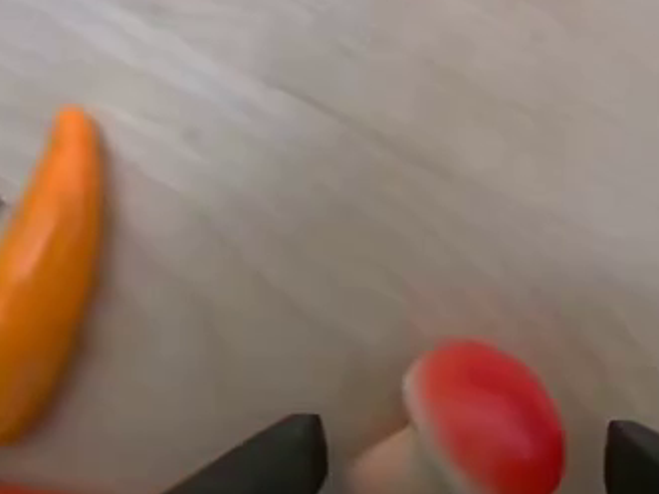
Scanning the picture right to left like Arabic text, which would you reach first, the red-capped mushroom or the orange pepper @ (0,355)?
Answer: the red-capped mushroom
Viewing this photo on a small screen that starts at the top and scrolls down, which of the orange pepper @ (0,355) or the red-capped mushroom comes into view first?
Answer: the orange pepper
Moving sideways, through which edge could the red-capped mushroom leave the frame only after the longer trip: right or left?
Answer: left
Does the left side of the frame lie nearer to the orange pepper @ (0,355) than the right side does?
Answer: yes
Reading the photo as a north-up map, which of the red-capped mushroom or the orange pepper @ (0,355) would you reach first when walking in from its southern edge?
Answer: the red-capped mushroom
